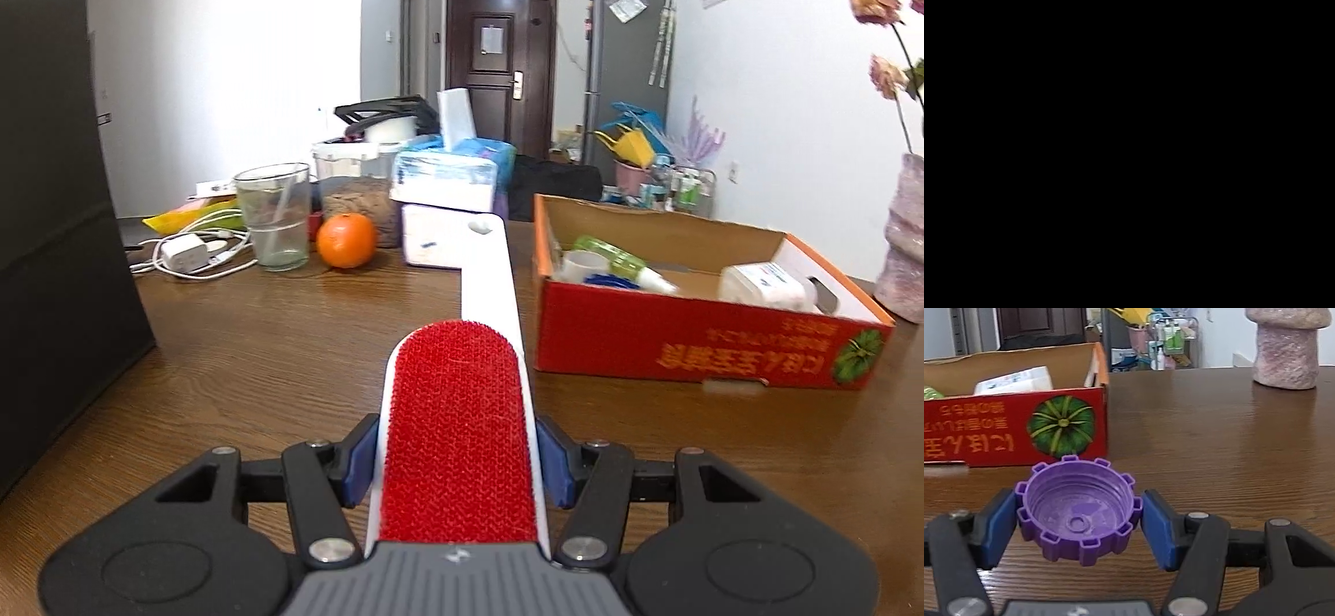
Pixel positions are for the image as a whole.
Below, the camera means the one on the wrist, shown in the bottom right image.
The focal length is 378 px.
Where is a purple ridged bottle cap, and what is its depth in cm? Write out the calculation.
Location: (1078, 512)
Edges: (1019, 527), (1137, 494)
Apparent size = sqrt((1137 - 1019)^2 + (527 - 494)^2) = 123 px
Real size ≈ 4.5 cm
Distance = focal length * real size / apparent size = 378 * 4.5 / 123 = 13.8 cm
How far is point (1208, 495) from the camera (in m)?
0.272
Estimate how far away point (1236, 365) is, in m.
1.433
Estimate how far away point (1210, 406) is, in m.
0.453
